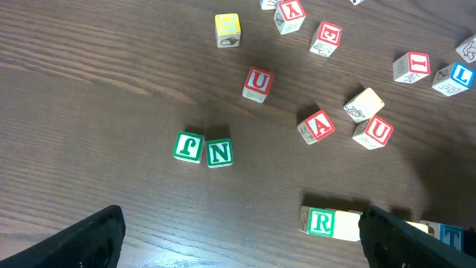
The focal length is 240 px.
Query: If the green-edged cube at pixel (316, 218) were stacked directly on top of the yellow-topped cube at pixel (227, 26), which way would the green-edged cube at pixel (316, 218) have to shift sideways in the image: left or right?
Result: left
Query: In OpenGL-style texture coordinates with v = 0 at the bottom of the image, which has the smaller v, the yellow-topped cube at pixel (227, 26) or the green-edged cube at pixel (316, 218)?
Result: the green-edged cube
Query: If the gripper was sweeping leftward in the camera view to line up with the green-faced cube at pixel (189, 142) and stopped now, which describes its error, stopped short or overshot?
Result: stopped short
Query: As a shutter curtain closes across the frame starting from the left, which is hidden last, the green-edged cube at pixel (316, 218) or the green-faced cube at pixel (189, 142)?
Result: the green-edged cube
